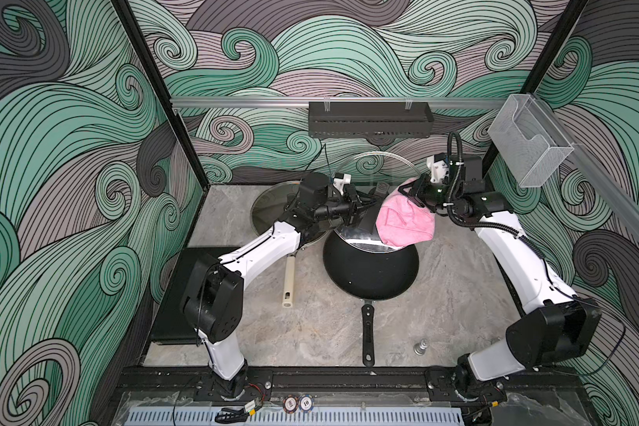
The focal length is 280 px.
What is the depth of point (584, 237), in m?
0.753
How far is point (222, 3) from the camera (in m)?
0.775
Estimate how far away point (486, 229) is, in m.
0.530
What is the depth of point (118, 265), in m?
0.766
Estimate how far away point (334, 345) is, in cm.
81.9
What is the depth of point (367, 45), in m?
0.850
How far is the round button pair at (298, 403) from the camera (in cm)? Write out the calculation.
Physical size ≈ 8.1 cm
Edges: (282, 403), (314, 403)
Apparent size = 314 − 282 = 32 px
Distance from the camera = focal length × physical size / apparent size = 280 × 8.1 / 32 = 70.9 cm
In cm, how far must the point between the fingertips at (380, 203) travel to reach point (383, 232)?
8.3
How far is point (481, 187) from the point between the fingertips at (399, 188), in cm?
23.0
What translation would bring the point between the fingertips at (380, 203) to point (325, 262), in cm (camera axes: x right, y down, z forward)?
-14.8, 18.6, 15.1
